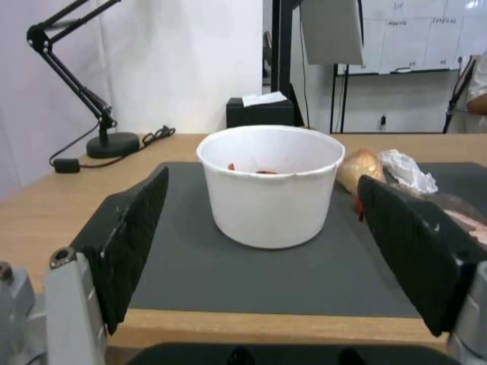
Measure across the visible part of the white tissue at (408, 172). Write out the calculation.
Real span: about 13.4 cm
Edges: (384, 151), (431, 193)
Span in pixels = sqrt((431 - 384)^2 + (193 - 151)^2) = 63 px
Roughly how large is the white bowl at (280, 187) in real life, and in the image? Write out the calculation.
Real span: about 18.1 cm
Edges: (207, 187), (332, 187)
Span in pixels = 332 - 207 = 125 px
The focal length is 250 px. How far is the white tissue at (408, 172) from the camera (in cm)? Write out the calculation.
Distance = focal length * real span / span in pixels = 250 * 13.4 / 63 = 53.2 cm
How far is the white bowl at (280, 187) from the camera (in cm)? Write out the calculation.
Distance = focal length * real span / span in pixels = 250 * 18.1 / 125 = 36.2 cm
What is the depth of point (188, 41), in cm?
84.1
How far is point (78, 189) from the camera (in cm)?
54.8
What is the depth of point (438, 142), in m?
0.78
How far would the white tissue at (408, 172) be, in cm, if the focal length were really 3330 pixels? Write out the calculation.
Distance = focal length * real span / span in pixels = 3330 * 13.4 / 63 = 708.3 cm
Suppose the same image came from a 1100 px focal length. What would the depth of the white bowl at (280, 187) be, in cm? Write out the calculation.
Distance = focal length * real span / span in pixels = 1100 * 18.1 / 125 = 159.3 cm
